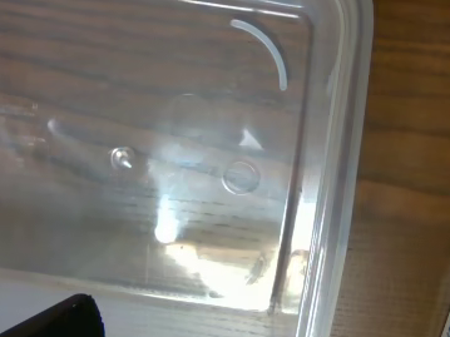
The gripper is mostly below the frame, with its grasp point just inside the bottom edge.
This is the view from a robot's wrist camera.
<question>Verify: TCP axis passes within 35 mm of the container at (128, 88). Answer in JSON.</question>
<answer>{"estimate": false}</answer>
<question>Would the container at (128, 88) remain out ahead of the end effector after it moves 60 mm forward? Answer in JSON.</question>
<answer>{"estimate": true}</answer>
